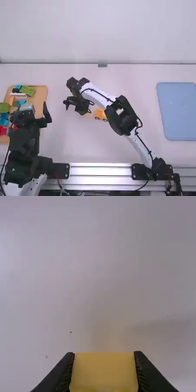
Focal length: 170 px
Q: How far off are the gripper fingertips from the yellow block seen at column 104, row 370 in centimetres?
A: 1.4
